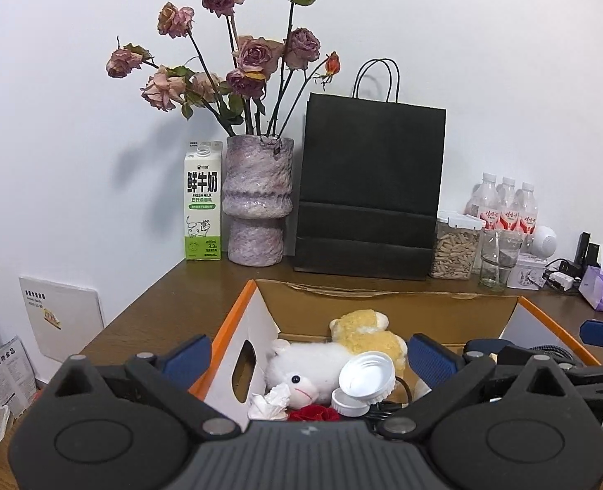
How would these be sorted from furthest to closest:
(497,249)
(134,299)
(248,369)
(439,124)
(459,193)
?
(134,299), (459,193), (497,249), (439,124), (248,369)

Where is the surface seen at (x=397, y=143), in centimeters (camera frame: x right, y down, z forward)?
(16.7, -18.1, 50.5)

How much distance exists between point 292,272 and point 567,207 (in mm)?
759

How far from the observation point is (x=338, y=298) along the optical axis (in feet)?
1.028

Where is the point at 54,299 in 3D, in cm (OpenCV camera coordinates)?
(-81.1, 16.6, 75.8)

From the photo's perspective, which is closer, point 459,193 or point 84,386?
point 84,386

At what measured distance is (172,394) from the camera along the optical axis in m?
0.069

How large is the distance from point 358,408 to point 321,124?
0.458 meters

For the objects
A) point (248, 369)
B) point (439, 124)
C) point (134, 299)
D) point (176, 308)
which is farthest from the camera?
point (134, 299)

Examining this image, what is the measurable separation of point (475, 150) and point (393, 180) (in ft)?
0.863

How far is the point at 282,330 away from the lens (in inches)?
12.69

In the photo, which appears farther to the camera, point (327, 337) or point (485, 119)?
point (485, 119)

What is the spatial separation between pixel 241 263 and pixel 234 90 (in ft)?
1.031

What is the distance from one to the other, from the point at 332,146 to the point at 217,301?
12.63 inches

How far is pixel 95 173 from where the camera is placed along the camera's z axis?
661 millimetres

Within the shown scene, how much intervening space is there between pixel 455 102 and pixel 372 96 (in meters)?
0.192

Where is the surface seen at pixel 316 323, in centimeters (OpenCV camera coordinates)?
(1.5, 8.2, 31.9)

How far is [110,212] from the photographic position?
685 mm

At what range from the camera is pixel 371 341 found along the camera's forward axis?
24.2cm

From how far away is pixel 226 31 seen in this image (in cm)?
56.1

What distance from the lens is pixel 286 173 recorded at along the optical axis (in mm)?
553

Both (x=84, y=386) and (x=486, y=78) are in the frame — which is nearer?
(x=84, y=386)

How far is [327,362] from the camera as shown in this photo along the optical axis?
0.227 metres
